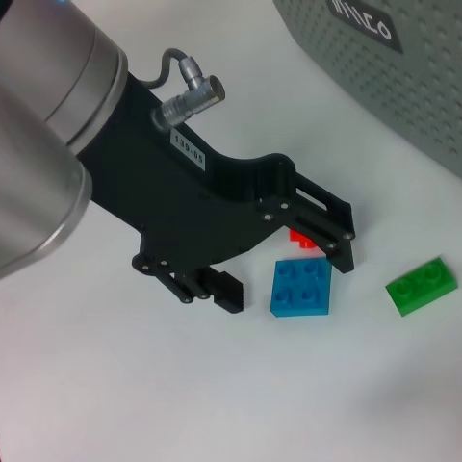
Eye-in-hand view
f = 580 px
Question: width of the blue block at pixel (302,281) less than 2 inches? True or false?
Answer: True.

Question: Should the blue block at pixel (302,281) be moved right or left so that it lands in the horizontal middle of the photo?
Answer: Left.

